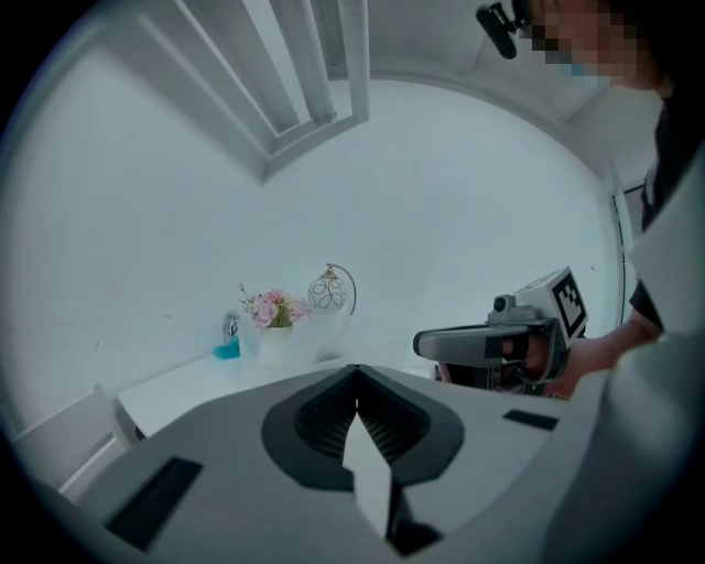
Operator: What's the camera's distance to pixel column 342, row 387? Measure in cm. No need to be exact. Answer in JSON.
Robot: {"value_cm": 8}
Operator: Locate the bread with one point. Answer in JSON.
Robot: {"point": null}
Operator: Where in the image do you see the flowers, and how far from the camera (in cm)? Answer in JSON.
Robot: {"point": [273, 308], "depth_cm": 29}
